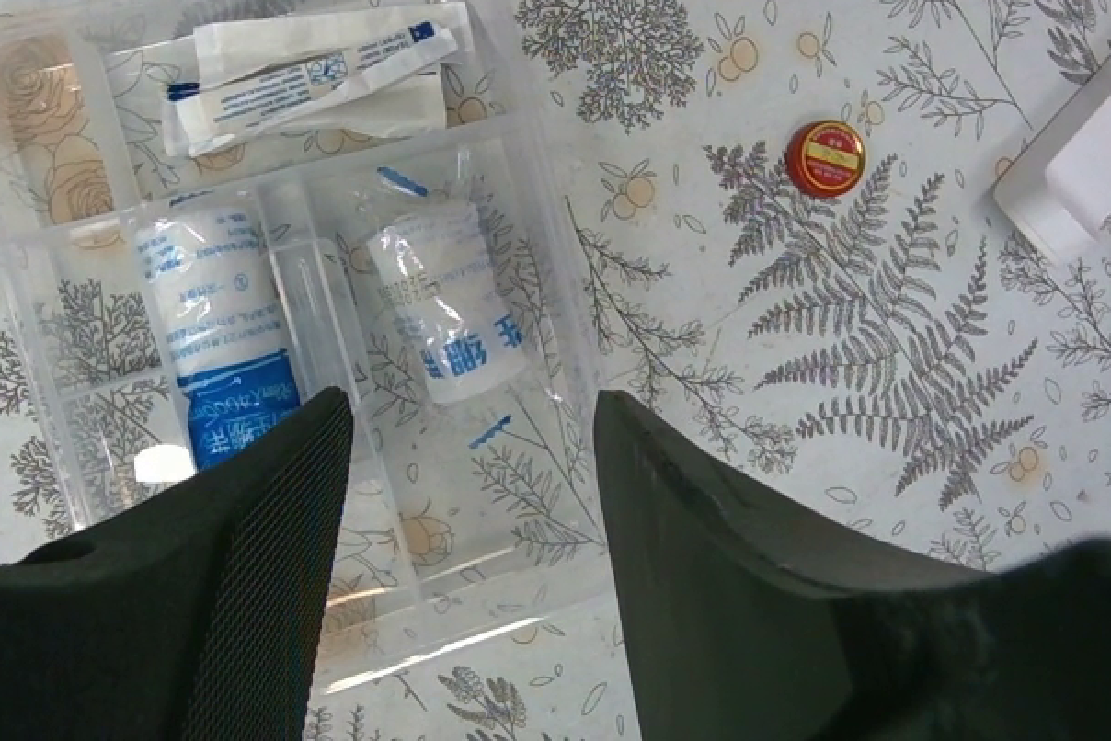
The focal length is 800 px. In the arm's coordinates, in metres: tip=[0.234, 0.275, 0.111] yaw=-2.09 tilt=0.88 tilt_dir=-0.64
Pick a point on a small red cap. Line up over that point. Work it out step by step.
Small red cap: at (828, 144)
Where the gripper would land: (436, 374)
Error right in the image ≈ 0.134 m
Error up in the image ≈ 0.073 m
Image right, in the arm's axes = (cos(yaw), sin(yaw)) = (cos(-2.09), sin(-2.09)) = (-0.496, -0.868)
Image up, in the arm's axes = (-sin(yaw), cos(yaw)) = (0.868, -0.496)
Move = error right × image right + error up × image up = 0.134 × (-0.496, -0.868) + 0.073 × (0.868, -0.496) = (-0.003, -0.153) m
New position = tip + move = (0.234, 0.275) + (-0.003, -0.153) = (0.231, 0.122) m
Distance to move = √((-0.003)² + (-0.153)²) = 0.153 m
Lined up to begin with (within 0.02 m)? 0.153 ≥ 0.02, so no
